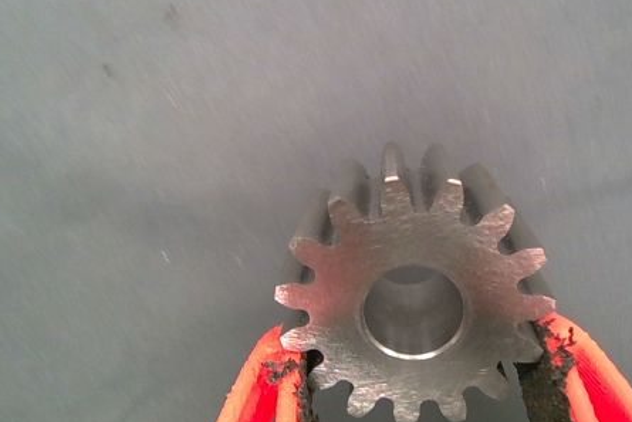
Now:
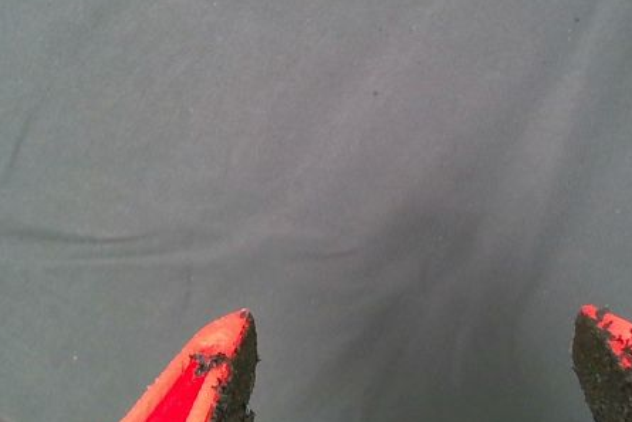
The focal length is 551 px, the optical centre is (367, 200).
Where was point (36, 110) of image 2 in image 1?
[168, 385]
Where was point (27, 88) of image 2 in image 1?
[167, 362]
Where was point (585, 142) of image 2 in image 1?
out of view
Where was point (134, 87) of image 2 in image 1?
hidden
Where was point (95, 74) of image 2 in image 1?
hidden
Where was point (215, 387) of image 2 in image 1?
on the gripper
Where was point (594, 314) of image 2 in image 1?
on the gripper
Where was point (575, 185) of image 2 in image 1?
out of view
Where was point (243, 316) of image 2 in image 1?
on the gripper
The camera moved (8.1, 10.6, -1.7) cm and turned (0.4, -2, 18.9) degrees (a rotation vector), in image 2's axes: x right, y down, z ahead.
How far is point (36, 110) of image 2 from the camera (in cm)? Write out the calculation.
In image 1: (168, 385)
Lens distortion: small
Without the rotation = (168, 385) rotated by (-0.4, 2, -18.9) degrees = (259, 438)
Parallax in y = 438 - 110 = 328 px
Pixels from centre = 438 - 200 = 238 px
Depth = (focal length × move down - pixels from centre × move ahead) / parallax = (551 × 10.6 - 238 × (-1.7)) / 328 = (5840.6 - (-404.6)) / 328 = 6245.2 / 328 = 19.0 cm
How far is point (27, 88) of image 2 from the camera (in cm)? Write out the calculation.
In image 1: (167, 362)
Lens distortion: small
Without the rotation = (167, 362) rotated by (-0.4, 2, -18.9) degrees = (251, 417)
Parallax in y = 417 - 88 = 329 px
Pixels from centre = 417 - 200 = 217 px
Depth = (focal length × move down - pixels from centre × move ahead) / parallax = (551 × 10.6 - 217 × (-1.7)) / 329 = (5840.6 - (-368.9)) / 329 = 6209.5 / 329 = 18.9 cm
